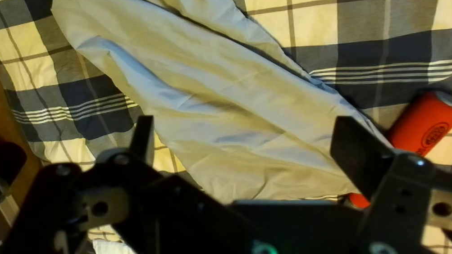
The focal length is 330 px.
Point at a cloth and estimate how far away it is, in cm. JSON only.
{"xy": [195, 61], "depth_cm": 68.3}
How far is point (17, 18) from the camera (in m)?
0.751
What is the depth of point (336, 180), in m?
0.744
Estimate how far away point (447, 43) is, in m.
0.574
